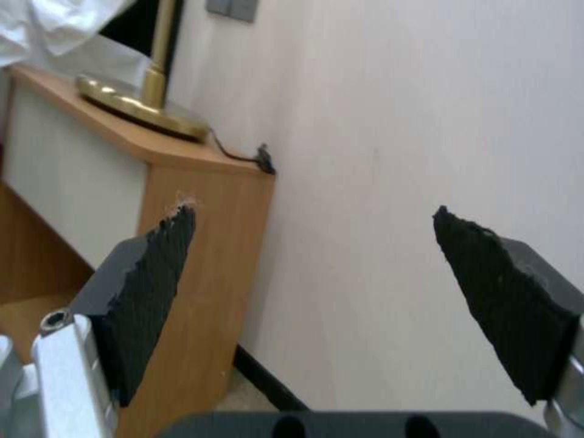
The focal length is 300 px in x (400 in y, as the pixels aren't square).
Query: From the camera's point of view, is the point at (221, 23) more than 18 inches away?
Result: Yes
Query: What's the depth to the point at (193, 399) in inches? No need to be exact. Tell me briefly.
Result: The point at (193, 399) is at a depth of 25 inches.
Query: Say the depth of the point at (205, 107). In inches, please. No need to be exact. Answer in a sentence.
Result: The point at (205, 107) appears at a camera distance of 34 inches.
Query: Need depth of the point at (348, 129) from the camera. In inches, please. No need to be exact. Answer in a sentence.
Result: The point at (348, 129) has a depth from the camera of 26 inches.
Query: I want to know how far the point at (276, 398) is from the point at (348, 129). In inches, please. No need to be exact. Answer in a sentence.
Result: Measured in 3D, the distance from the point at (276, 398) to the point at (348, 129) is 21 inches.
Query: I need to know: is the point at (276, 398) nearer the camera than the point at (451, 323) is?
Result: No
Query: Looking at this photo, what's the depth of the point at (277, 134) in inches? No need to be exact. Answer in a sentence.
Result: The camera is separated from the point at (277, 134) by 30 inches.
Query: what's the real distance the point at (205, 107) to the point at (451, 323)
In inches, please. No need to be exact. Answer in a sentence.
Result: The 3D distance between the point at (205, 107) and the point at (451, 323) comes to 29 inches.
